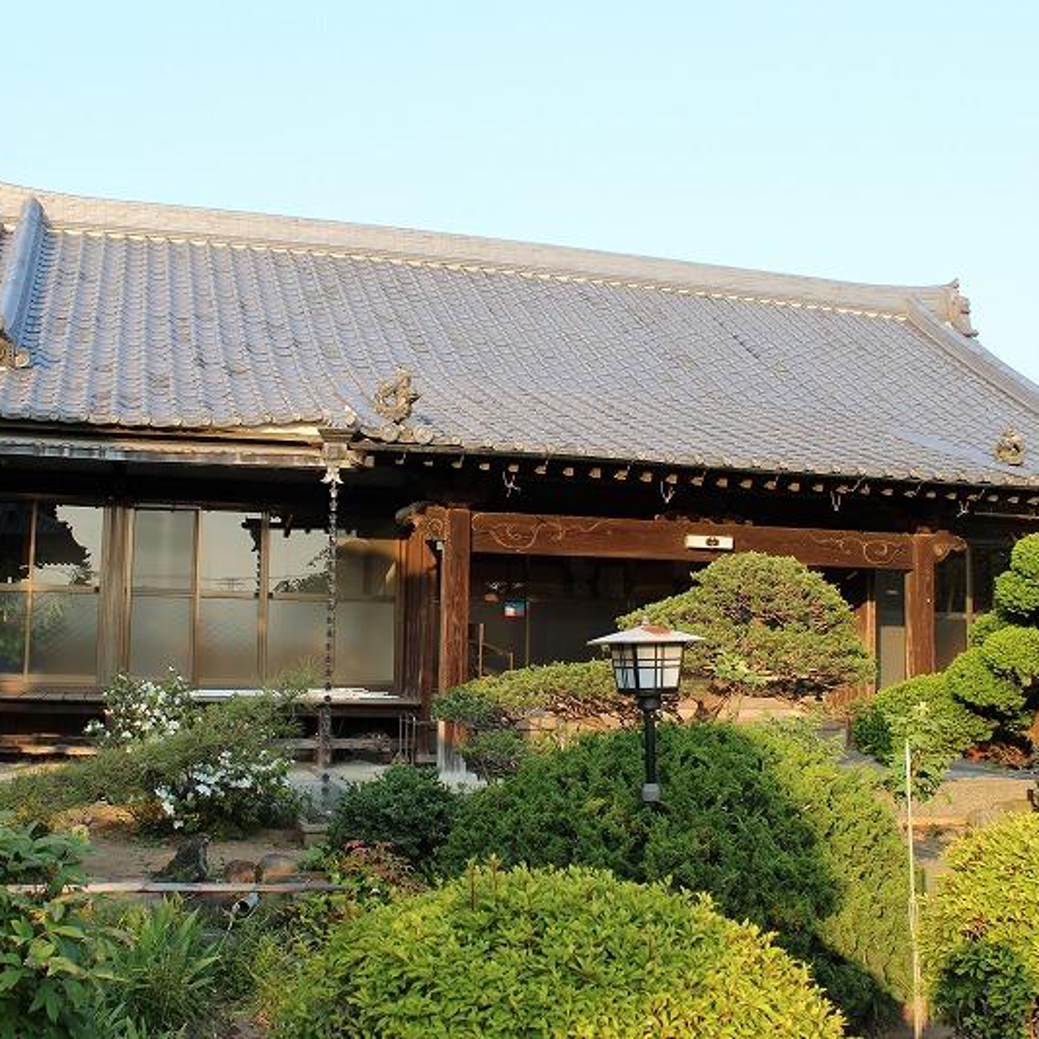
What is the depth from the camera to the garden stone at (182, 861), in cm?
682.0
